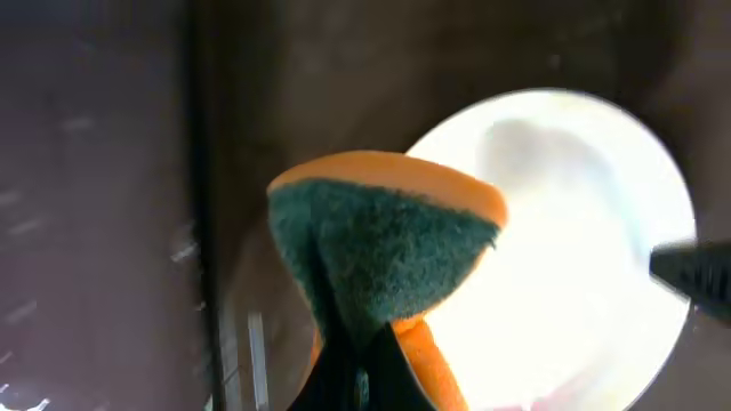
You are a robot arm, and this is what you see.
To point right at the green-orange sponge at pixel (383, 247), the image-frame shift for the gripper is up.
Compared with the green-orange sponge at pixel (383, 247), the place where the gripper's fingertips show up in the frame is lower.
